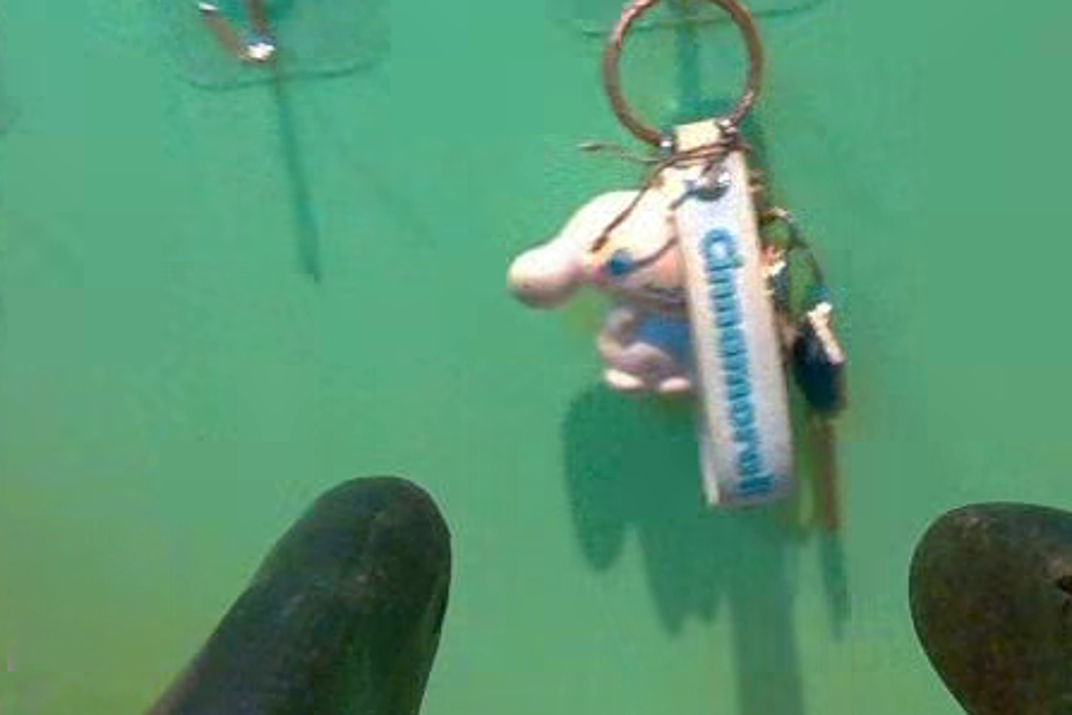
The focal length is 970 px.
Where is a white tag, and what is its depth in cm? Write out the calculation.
Position in the image: (742, 377)
Edge pixels: (712, 159), (752, 502)
Span in the image = √((752 - 712)² + (502 - 159)²) = 345 px
True span ≈ 5.7 cm
Depth = focal length × true span / span in the image = 970 × 5.7 / 345 = 16.0 cm
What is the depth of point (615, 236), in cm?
16.1
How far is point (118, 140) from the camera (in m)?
0.211
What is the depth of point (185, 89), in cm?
20.1
